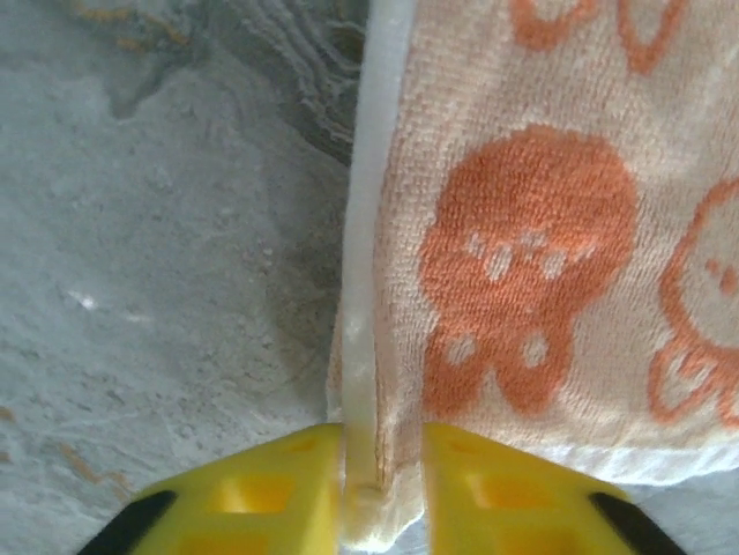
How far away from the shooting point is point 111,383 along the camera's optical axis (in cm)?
8.9

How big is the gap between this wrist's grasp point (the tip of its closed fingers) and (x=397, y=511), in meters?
0.02

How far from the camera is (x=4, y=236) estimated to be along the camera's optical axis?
0.244ft

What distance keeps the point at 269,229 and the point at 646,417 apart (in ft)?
0.35

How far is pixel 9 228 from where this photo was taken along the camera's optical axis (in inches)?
2.92

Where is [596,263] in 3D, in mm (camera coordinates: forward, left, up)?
(99, -48, 3)

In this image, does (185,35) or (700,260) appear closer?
(185,35)

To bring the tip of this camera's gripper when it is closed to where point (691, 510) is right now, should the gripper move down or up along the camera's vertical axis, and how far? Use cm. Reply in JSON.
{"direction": "down", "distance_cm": 5.1}

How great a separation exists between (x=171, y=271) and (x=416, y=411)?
5.8 centimetres

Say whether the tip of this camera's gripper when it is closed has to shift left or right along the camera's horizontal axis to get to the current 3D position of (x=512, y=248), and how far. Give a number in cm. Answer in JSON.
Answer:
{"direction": "right", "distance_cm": 2.7}

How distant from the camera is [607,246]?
98mm

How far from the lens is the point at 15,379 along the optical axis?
0.08 meters

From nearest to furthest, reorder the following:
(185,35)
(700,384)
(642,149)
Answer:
(185,35) → (642,149) → (700,384)

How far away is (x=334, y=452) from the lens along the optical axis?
0.254ft

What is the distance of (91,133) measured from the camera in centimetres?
7.2

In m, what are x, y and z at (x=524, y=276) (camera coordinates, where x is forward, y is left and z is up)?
(0.096, -0.032, 0.000)

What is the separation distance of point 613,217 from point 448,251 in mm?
37

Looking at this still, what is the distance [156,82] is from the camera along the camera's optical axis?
0.07 m

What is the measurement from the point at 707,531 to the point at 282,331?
7.49 inches

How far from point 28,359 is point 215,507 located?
5.1cm

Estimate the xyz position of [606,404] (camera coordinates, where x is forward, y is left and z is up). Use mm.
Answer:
(113, -58, -32)

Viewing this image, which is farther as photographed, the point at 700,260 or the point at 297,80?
the point at 700,260

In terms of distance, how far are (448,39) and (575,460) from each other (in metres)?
0.11

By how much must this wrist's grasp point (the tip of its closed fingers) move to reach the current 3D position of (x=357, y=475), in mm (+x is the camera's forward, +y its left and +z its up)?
(2, 5, -6)

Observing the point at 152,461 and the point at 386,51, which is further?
the point at 152,461

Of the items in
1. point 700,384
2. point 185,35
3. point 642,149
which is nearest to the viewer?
point 185,35

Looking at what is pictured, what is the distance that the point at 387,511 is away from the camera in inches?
3.97
